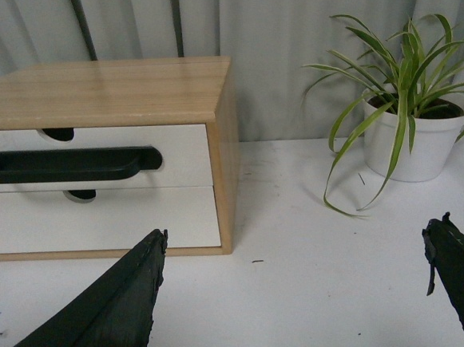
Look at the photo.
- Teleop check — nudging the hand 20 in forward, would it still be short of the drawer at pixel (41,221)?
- nope
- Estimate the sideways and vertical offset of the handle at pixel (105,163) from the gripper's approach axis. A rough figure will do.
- left 17 cm, then down 10 cm
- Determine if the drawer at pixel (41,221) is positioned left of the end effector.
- yep
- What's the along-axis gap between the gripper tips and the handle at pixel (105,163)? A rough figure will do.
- 21 cm
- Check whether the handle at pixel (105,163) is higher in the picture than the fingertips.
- yep
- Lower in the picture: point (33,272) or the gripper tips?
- point (33,272)
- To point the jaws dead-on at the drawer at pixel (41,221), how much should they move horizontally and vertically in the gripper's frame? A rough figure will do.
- left 28 cm, then down 20 cm
